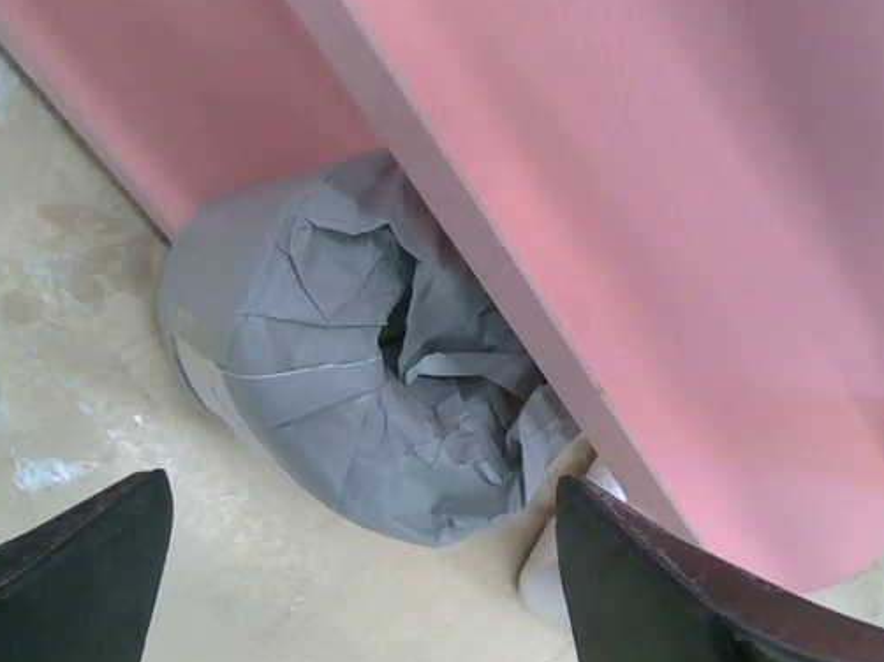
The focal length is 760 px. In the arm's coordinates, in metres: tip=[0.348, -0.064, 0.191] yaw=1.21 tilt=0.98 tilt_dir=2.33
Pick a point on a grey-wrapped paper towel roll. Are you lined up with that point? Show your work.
Grey-wrapped paper towel roll: pixel (344, 345)
Where the gripper would land if it went straight down: (249, 457)
Gap right in the image ~ 0.017 m
Gap up in the image ~ 0.029 m
Image right, in the arm's axes = (cos(yaw), sin(yaw)) = (cos(1.21), sin(1.21)) = (0.353, 0.936)
Image up, in the arm's axes = (-sin(yaw), cos(yaw)) = (-0.936, 0.353)
Move = gap right * image right + gap up * image up = 0.017 * (0.353, 0.936) + 0.029 * (-0.936, 0.353) = (-0.021, 0.026) m
Target = tip + move = (0.348, -0.064) + (-0.021, 0.026) = (0.327, -0.038) m
Length of the move = sqrt((-0.021)**2 + 0.026**2) = 0.033 m
Lined up (within 0.02 m)? 0.033 >= 0.02, so no
